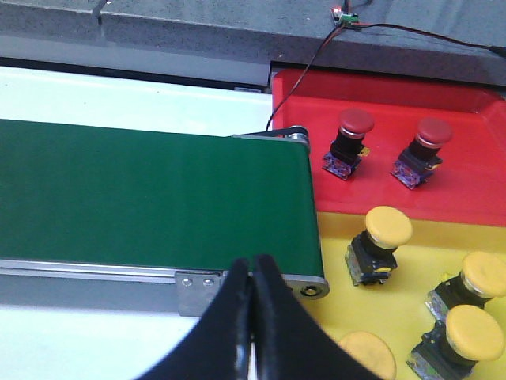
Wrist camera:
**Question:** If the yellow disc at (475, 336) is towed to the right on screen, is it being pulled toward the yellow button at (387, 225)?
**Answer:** no

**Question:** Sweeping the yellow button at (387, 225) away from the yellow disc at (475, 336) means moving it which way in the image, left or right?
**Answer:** left

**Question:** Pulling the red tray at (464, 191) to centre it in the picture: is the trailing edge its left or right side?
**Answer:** right

